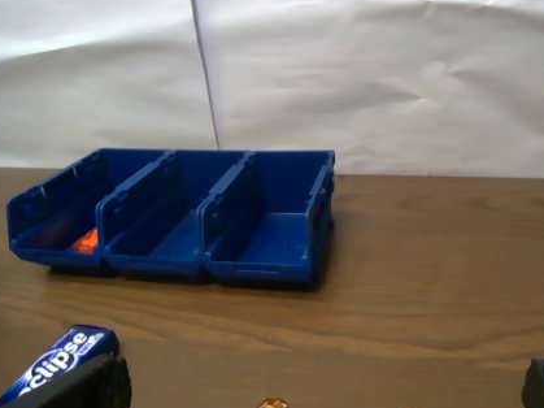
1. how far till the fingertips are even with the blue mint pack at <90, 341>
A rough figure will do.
Roughly 6 inches
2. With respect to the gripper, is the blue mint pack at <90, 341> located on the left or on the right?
Left
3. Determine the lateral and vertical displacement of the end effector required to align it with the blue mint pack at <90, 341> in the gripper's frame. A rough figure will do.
Left: 7 inches, down: 6 inches
